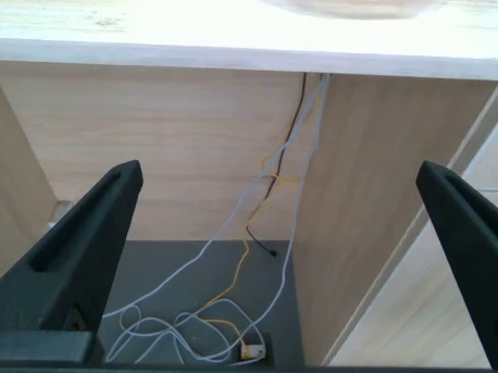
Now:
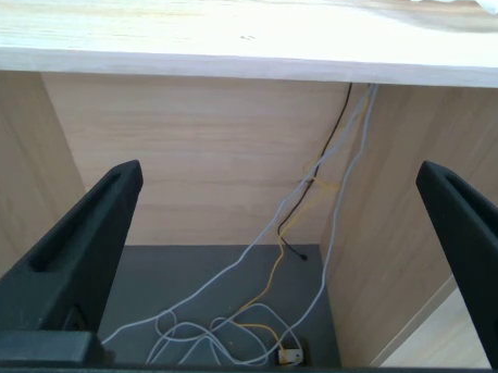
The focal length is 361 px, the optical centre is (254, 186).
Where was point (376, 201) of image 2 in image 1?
[330, 196]
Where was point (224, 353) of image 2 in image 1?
[186, 348]
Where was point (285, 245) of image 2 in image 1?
[253, 240]
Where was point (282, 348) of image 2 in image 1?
[244, 344]
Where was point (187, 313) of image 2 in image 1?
[152, 308]
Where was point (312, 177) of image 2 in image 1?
[275, 172]
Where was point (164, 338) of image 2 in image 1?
[127, 333]
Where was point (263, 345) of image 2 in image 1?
[226, 340]
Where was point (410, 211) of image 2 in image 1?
[354, 204]
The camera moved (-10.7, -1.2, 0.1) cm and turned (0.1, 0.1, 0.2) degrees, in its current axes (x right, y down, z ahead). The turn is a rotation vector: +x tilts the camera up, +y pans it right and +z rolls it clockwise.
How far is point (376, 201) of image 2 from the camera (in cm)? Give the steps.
In image 1: (330, 196)
Lens distortion: small
Without the rotation = (330, 196) rotated by (-0.1, -0.1, -0.2) degrees = (329, 196)
Disparity in x = 329 - 376 = -47 px
Pixels from centre = 329 - 254 = 75 px
Depth = (focal length * move right - pixels from centre * move ahead) / disparity = (361 * (-10.7) - 75 * 0.1) / (-47) = (-3862.7 - 7.5) / (-47) = -3870.2 / (-47) = 82.3 cm
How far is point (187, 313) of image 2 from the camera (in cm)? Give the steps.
In image 1: (152, 308)
Lens distortion: small
Without the rotation = (152, 308) rotated by (-0.1, -0.1, -0.2) degrees = (152, 309)
Disparity in x = 152 - 187 = -35 px
Pixels from centre = 152 - 254 = -102 px
Depth = (focal length * move right - pixels from centre * move ahead) / disparity = (361 * (-10.7) - (-102) * 0.1) / (-35) = (-3862.7 - (-10.2)) / (-35) = -3852.5 / (-35) = 110.1 cm
